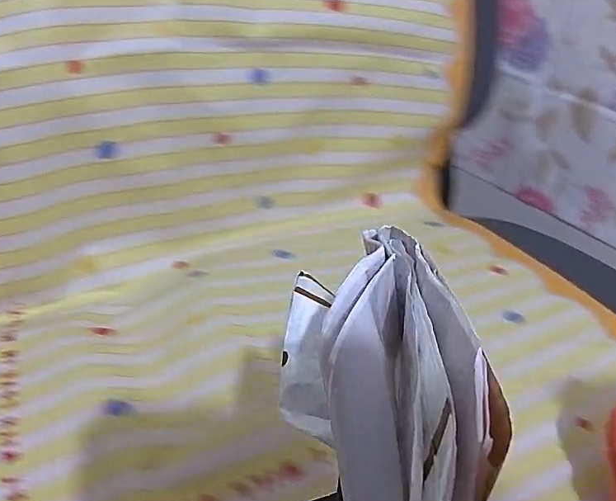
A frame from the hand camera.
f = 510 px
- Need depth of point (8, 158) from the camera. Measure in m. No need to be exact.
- 0.32 m
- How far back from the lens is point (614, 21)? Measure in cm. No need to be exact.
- 55 cm
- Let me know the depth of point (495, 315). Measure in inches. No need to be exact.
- 14 in
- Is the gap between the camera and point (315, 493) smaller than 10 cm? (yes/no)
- No
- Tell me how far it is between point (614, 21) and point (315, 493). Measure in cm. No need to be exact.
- 68 cm
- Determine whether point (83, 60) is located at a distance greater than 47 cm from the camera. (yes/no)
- No
